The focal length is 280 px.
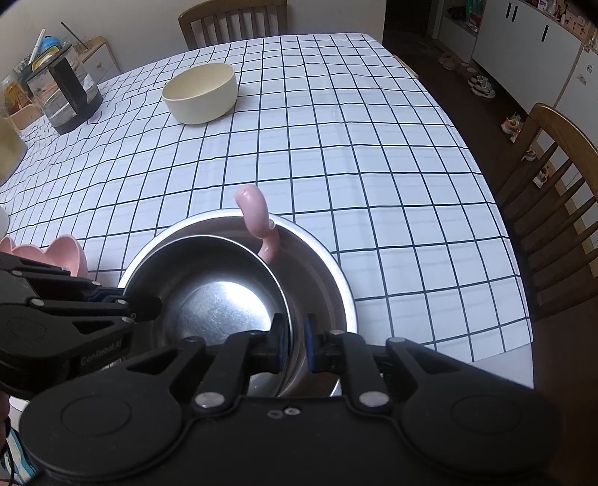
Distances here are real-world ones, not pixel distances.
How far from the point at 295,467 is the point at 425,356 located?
0.186 ft

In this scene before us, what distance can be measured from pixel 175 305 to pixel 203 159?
0.217 meters

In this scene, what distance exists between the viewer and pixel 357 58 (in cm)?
43.5

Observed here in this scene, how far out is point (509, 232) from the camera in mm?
616

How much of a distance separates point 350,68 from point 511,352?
1.639 ft

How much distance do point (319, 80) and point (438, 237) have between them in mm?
322

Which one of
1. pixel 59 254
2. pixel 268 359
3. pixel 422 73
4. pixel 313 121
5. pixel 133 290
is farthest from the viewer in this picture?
pixel 422 73

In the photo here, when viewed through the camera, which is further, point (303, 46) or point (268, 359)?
point (303, 46)

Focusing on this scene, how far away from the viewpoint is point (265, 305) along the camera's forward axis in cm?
17.5

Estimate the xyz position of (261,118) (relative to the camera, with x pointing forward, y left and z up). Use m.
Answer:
(0.356, 0.046, 0.192)

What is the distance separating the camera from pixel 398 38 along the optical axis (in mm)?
2042

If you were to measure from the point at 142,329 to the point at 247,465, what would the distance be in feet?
0.500

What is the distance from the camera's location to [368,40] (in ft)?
1.589

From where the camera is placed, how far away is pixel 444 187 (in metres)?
0.287

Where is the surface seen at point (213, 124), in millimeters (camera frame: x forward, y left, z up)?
(358, 115, 187)

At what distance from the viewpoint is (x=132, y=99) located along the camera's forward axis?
0.433 meters

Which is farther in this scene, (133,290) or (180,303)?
(180,303)

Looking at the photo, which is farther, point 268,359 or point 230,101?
point 230,101

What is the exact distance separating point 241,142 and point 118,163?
19.9 centimetres

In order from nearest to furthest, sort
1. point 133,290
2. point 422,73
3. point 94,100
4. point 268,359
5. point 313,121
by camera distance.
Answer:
point 268,359 → point 133,290 → point 313,121 → point 94,100 → point 422,73

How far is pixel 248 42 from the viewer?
1.647ft

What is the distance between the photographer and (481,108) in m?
1.516

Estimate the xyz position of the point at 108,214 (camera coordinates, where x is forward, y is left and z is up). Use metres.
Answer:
(0.303, 0.242, 0.052)
